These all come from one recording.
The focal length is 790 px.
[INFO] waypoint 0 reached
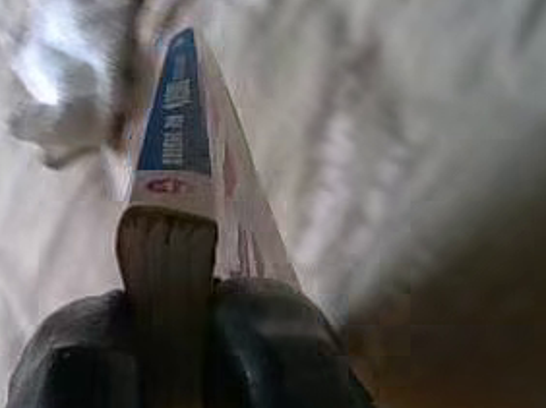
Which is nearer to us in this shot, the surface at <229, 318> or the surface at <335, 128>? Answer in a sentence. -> Of the surface at <229, 318> and the surface at <335, 128>, the one in front from the camera's view is the surface at <229, 318>.
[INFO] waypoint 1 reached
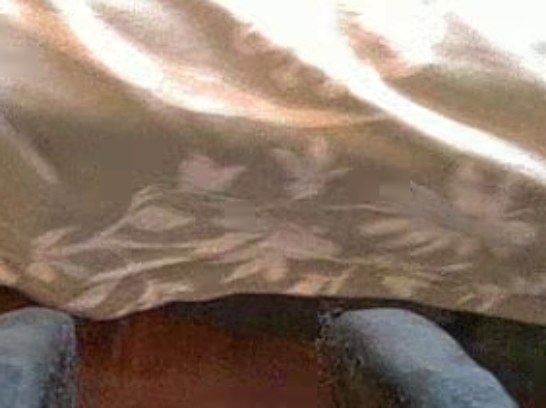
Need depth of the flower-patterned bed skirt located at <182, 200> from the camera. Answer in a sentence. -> Looking through the camera, the flower-patterned bed skirt located at <182, 200> is about 38.9 centimeters away.
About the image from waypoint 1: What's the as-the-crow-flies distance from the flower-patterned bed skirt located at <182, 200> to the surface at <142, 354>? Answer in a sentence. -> The real-world distance between the flower-patterned bed skirt located at <182, 200> and the surface at <142, 354> is approximately 36.2 centimeters.
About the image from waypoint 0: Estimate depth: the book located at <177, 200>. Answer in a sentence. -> From where the picture was taken, the book located at <177, 200> is about 9.6 centimeters away.
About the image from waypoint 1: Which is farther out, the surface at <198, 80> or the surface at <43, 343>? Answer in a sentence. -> Of the surface at <198, 80> and the surface at <43, 343>, the more remote from the camera is the surface at <198, 80>.
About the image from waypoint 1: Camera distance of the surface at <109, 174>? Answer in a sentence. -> From where the picture was taken, the surface at <109, 174> is about 36.9 centimeters away.
